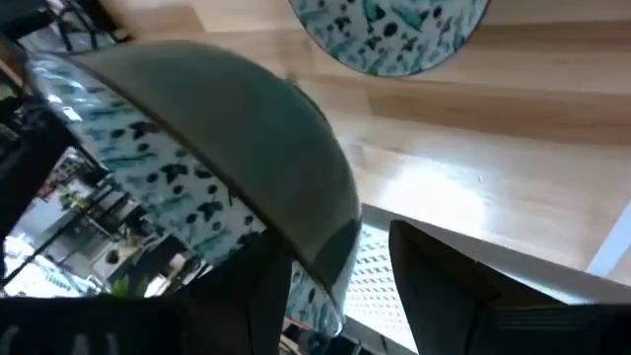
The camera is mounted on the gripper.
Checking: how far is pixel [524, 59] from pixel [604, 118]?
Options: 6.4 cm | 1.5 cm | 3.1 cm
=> 6.4 cm
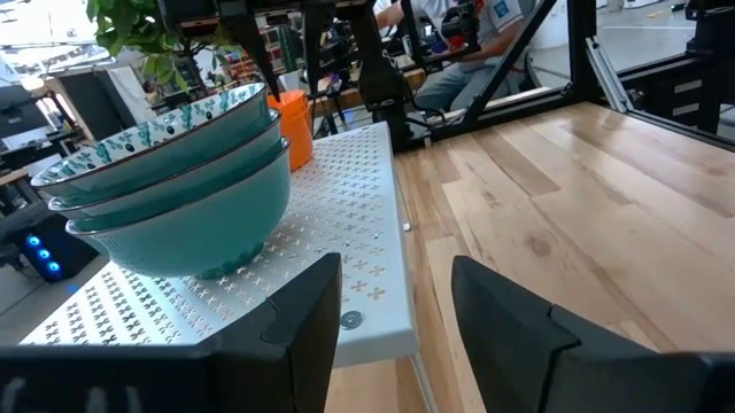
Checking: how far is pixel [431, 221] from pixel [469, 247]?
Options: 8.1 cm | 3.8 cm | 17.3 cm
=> 8.1 cm
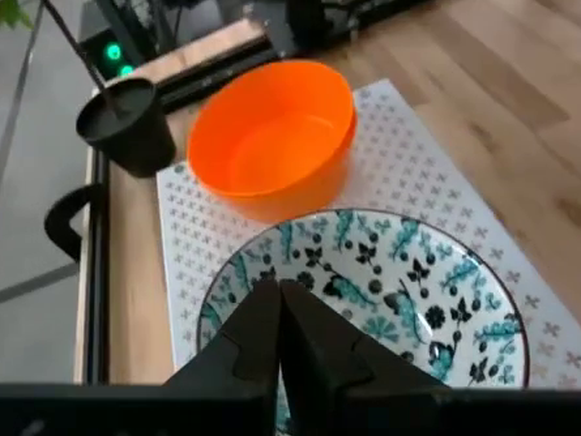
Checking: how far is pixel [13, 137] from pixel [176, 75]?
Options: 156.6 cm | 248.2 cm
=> 248.2 cm
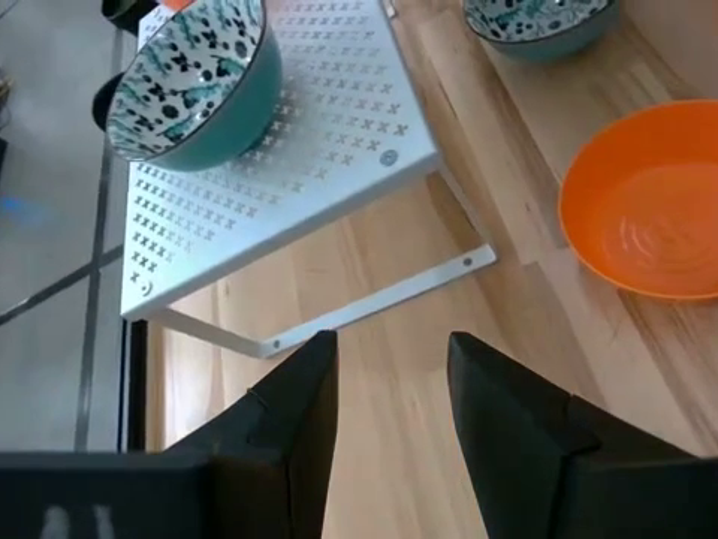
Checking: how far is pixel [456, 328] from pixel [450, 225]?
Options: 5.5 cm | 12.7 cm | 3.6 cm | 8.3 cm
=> 8.3 cm
